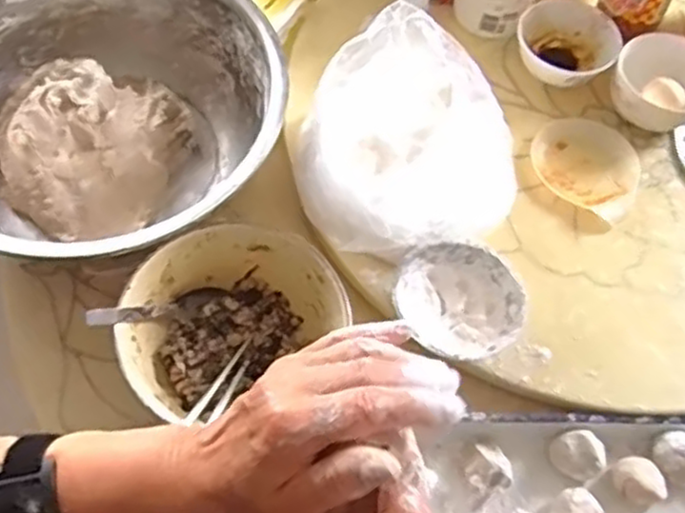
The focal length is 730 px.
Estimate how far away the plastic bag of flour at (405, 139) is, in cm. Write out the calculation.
Edges: (405, 0), (405, 255)
True size: about 26.2 cm
Size in the image = 255 - 0 = 255 px
Depth = focal length * true size / size in the image = 730 * 26.2 / 255 = 75.0 cm
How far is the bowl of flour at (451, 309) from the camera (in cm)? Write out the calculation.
Edges: (392, 300), (526, 300)
True size: about 12.6 cm
Size in the image = 526 - 392 = 134 px
Depth = focal length * true size / size in the image = 730 * 12.6 / 134 = 68.6 cm
